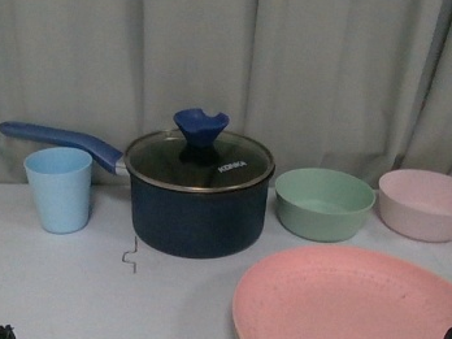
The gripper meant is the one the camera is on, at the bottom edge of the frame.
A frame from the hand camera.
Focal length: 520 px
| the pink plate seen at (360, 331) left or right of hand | Right |
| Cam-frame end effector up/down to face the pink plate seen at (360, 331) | Down |
